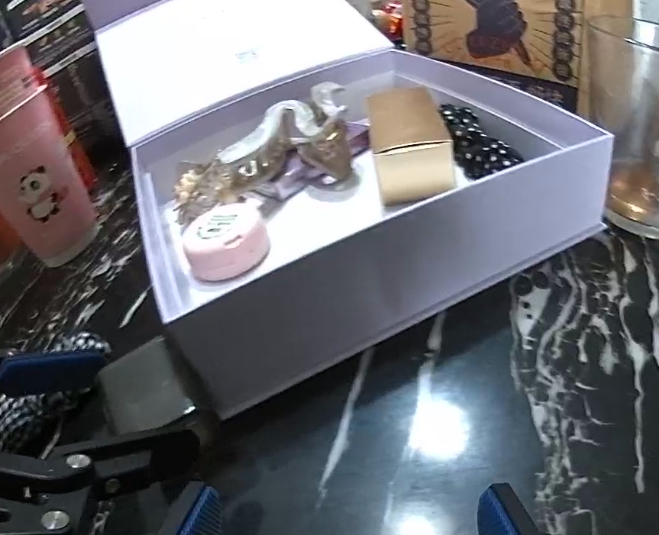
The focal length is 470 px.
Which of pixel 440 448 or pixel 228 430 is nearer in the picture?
pixel 440 448

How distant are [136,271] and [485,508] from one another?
26.7 cm

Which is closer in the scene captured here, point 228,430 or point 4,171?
point 228,430

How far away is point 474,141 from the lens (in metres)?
0.272

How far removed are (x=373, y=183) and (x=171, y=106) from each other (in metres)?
0.170

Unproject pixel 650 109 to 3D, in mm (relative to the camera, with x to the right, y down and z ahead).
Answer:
(144, -82, 174)

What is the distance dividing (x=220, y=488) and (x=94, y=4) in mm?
479

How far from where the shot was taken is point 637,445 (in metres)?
0.138

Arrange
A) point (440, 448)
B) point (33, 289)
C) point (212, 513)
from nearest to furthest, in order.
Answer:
point (212, 513) < point (440, 448) < point (33, 289)

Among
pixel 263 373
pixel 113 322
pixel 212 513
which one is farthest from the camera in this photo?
pixel 113 322

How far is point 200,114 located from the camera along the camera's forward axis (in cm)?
33.1

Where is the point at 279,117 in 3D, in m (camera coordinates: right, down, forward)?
(-0.033, -0.099, 0.297)

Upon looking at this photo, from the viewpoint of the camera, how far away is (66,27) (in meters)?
0.404

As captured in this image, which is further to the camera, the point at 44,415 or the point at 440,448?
the point at 44,415

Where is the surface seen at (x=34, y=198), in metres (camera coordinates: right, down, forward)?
(-0.216, -0.061, 0.299)

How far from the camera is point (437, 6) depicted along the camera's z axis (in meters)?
0.308

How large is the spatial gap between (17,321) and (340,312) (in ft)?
0.882

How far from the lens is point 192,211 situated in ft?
0.992

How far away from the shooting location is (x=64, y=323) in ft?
0.916

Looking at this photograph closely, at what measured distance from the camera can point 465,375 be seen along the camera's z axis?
0.180m

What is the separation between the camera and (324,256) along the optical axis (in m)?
0.169

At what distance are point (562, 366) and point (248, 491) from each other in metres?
0.136
